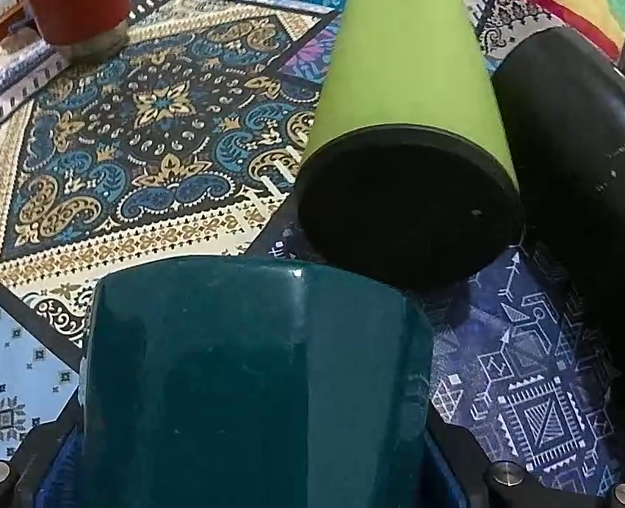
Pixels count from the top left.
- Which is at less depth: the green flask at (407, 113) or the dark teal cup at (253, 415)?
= dark teal cup
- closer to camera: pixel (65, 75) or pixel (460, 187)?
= pixel (460, 187)
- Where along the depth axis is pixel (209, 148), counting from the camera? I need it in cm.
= 18.8
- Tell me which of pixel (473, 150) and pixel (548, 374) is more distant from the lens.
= pixel (548, 374)
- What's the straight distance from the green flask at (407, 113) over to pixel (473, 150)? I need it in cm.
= 1.8
